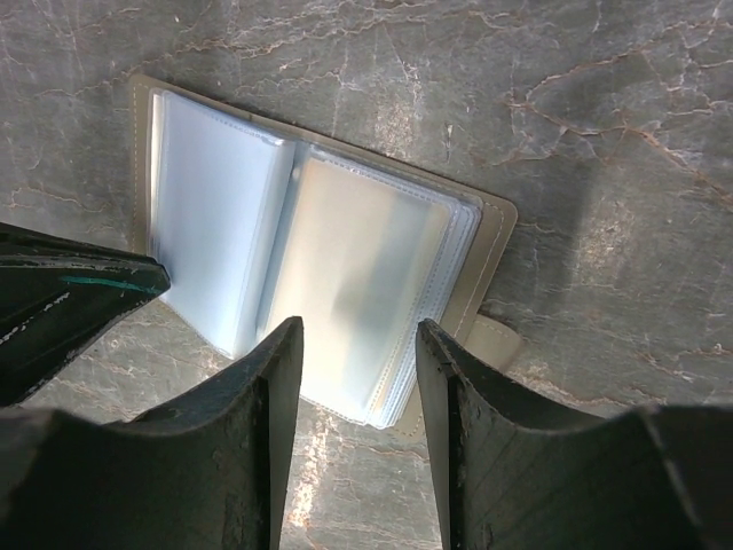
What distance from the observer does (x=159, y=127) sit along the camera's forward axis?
179mm

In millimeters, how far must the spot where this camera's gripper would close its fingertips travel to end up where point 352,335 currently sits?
25

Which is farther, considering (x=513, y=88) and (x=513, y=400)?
(x=513, y=88)

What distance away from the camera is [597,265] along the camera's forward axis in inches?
5.63

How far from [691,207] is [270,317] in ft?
0.488

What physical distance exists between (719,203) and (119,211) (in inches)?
9.24

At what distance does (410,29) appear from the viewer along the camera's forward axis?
0.470 ft

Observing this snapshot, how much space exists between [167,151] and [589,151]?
0.155 m

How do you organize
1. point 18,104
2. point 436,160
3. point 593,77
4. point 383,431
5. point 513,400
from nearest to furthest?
point 513,400, point 593,77, point 436,160, point 383,431, point 18,104

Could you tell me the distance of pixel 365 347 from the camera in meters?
0.173

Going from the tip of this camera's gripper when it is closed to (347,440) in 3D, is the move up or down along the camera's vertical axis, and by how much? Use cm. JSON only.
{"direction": "down", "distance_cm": 5.6}

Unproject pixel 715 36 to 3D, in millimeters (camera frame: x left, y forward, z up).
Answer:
(-92, 117, 63)

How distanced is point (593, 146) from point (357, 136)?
77mm

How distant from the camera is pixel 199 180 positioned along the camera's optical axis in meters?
0.176

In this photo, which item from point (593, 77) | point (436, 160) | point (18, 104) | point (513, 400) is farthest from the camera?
point (18, 104)

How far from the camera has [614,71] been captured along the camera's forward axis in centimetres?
12.7

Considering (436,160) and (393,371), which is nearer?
(436,160)

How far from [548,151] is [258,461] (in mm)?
120

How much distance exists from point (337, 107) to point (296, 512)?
0.195 meters

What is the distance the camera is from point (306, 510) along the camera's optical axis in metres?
0.225

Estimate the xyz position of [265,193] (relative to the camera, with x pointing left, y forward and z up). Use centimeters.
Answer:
(3.7, 16.7, 3.1)

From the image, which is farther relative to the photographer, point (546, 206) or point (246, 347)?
point (246, 347)

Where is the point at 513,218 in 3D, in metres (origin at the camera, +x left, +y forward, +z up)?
(-0.049, 0.147, 0.019)

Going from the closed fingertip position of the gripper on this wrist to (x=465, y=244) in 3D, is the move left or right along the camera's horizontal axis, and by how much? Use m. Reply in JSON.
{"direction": "right", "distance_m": 0.036}

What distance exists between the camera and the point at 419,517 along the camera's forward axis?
20.0 centimetres

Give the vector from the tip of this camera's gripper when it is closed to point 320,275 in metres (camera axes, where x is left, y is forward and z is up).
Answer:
(0.015, 0.022, 0.018)

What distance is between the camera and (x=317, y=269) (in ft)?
0.561
